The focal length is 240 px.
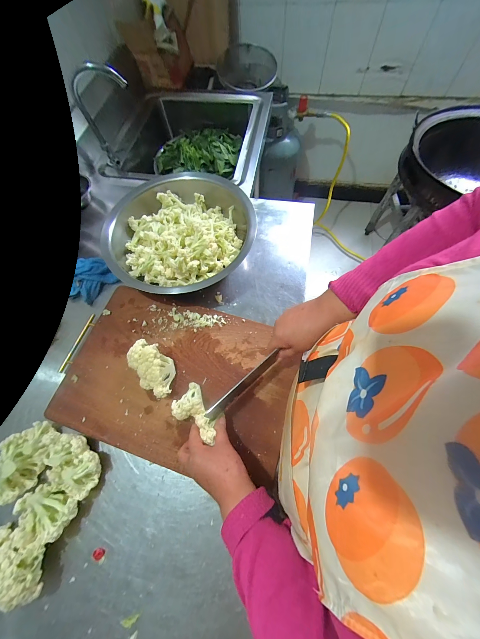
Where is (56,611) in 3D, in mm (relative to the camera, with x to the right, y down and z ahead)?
(-299, 477, 395)

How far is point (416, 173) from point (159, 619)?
4.766 ft

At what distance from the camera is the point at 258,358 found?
517 mm

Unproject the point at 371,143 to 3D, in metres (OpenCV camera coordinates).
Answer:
(0.786, -1.054, 1.449)

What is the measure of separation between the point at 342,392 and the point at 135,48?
4.059ft

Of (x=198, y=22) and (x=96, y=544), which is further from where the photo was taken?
(x=198, y=22)

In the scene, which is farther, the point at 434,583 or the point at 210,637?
the point at 210,637

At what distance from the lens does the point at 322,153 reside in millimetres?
1484

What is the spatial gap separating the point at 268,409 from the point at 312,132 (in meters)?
1.471

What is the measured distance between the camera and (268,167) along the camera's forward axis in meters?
1.273

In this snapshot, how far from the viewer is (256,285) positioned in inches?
24.52

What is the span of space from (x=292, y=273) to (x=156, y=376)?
1.339ft

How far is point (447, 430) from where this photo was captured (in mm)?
116

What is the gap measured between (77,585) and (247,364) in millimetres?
462

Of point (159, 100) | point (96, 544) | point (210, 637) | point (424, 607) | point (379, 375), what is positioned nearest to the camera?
point (424, 607)

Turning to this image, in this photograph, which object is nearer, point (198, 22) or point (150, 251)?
point (150, 251)

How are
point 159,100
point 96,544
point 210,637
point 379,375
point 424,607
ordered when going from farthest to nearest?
point 159,100, point 96,544, point 210,637, point 379,375, point 424,607

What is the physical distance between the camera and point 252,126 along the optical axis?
88.7 cm

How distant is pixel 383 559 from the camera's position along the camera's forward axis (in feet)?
0.424

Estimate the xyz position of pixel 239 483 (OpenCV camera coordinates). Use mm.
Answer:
(-1, 225, 332)

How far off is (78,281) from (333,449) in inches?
26.33

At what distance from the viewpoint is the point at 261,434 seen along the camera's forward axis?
46.0 cm

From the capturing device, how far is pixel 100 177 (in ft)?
2.617
